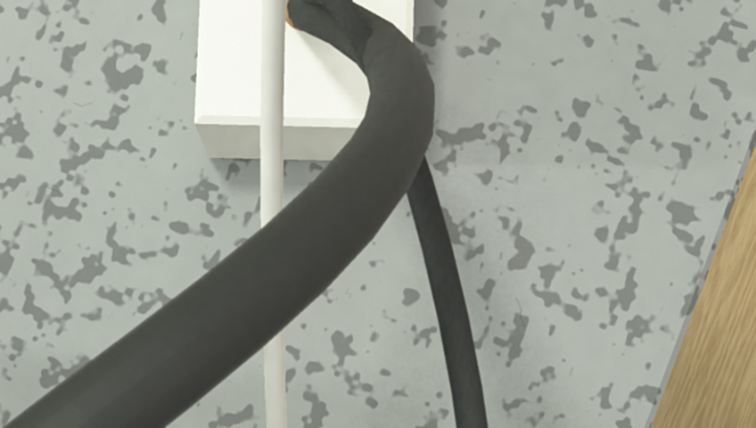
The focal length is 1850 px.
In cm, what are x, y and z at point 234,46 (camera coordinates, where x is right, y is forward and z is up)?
(-4.0, 51.4, 4.6)

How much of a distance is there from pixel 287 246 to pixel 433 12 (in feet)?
1.041

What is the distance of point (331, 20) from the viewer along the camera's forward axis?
45.7 cm

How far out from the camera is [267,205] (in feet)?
1.315

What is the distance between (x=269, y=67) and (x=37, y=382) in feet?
0.659

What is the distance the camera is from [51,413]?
0.753ft

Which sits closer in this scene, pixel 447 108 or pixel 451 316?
pixel 451 316

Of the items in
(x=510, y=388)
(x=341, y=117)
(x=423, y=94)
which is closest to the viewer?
(x=423, y=94)

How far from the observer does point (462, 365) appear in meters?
0.340

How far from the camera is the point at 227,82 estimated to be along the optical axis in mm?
512

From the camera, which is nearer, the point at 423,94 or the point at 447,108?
the point at 423,94

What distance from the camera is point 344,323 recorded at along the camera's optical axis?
0.547m

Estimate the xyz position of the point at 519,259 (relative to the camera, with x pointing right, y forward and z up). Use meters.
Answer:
(0.042, 0.550, -0.013)

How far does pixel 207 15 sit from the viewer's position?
51.6cm

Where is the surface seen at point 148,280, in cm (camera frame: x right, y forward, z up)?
(-6.8, 54.9, -2.0)

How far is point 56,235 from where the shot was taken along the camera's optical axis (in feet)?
1.810

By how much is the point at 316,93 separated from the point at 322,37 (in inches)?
1.54

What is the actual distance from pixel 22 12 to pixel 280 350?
18.5 cm

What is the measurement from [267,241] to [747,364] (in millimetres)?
980

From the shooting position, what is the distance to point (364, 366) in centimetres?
54.4

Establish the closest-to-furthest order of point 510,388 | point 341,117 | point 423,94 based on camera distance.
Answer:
point 423,94 < point 341,117 < point 510,388

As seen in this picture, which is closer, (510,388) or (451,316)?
(451,316)

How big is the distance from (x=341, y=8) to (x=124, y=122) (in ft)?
0.495
